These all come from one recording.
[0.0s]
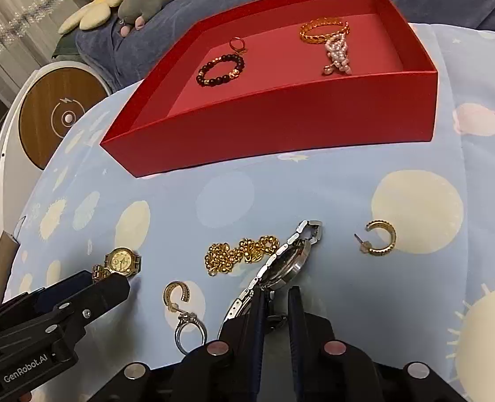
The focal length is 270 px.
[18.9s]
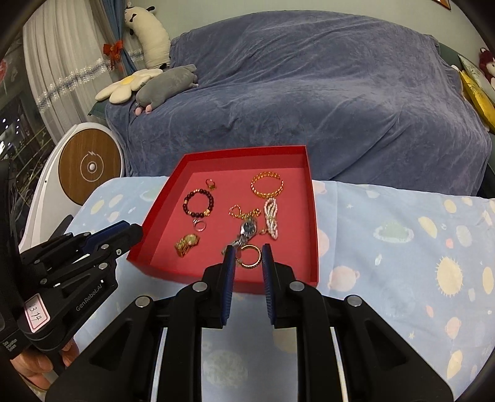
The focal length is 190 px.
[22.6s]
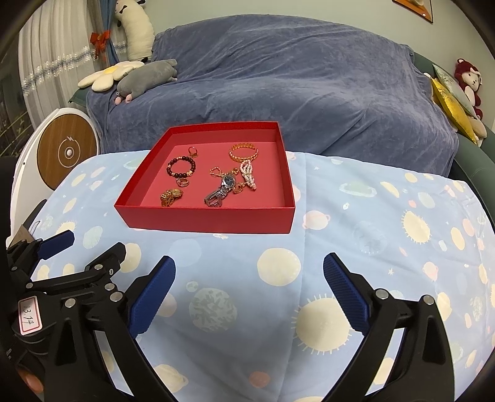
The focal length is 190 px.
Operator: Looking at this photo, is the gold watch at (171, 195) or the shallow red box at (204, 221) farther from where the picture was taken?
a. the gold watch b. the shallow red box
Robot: a
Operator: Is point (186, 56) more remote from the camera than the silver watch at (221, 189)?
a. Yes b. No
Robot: a
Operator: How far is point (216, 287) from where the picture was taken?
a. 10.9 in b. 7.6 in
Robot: b
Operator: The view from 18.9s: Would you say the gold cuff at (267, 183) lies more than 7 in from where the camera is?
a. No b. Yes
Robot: b
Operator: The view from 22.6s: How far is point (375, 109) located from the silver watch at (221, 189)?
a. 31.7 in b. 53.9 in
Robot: a
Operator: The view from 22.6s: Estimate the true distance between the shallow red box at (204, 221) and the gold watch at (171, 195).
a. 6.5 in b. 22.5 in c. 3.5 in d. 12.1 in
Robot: c
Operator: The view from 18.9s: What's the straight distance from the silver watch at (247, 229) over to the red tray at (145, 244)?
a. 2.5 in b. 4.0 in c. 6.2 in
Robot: c
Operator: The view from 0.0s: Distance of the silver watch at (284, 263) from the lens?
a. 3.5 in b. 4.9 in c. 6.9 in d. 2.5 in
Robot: b
